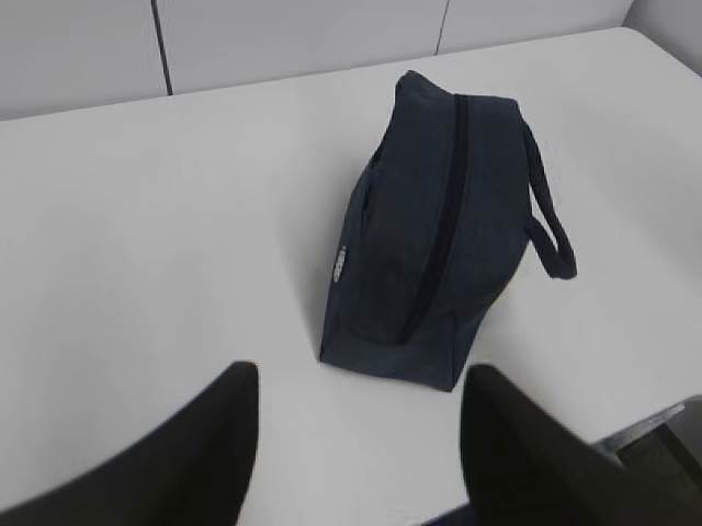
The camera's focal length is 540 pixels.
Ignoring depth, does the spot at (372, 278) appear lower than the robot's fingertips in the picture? no
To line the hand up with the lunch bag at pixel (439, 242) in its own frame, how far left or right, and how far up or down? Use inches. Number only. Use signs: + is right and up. (+2.1, -2.0)
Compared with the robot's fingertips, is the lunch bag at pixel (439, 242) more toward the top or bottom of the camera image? top
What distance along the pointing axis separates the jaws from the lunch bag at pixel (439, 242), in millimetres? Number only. 222
